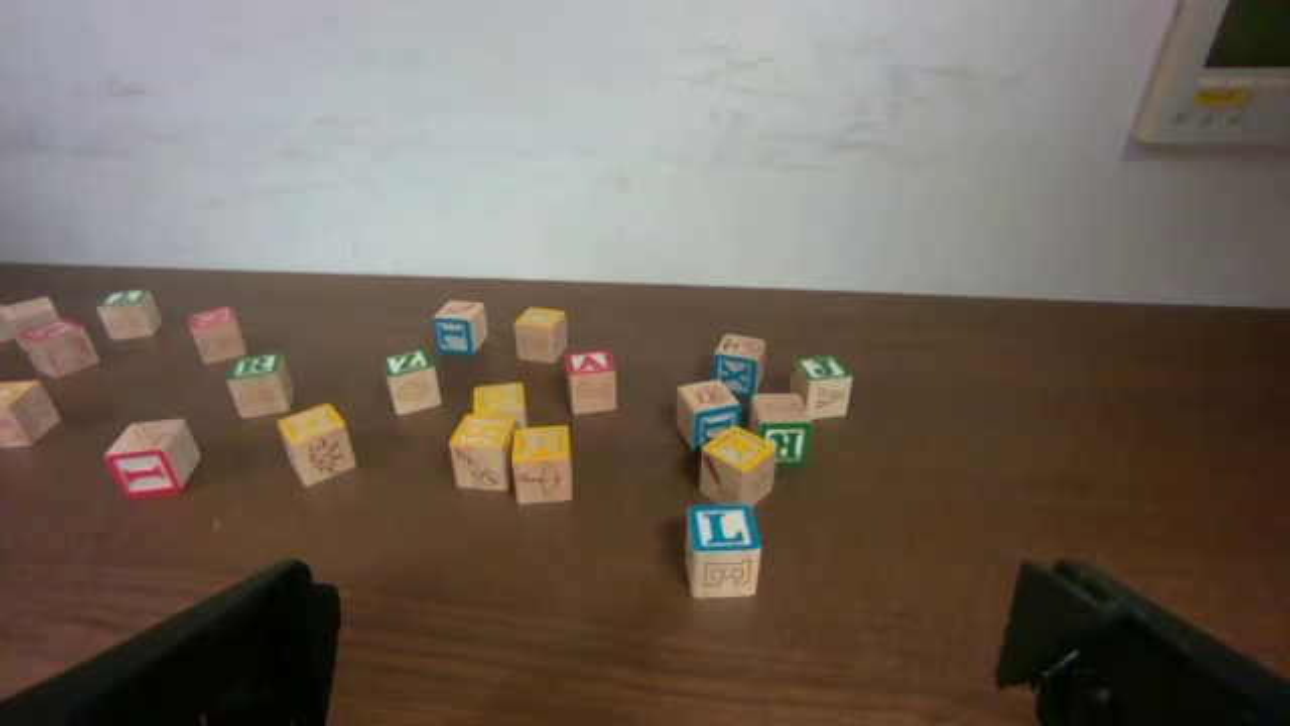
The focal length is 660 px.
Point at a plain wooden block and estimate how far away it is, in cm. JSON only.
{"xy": [263, 390], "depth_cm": 43.4}
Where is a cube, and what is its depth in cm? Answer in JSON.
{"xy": [539, 452], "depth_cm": 35.5}
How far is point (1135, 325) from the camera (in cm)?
55.6
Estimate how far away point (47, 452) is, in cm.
40.6
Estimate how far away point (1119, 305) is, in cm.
58.8
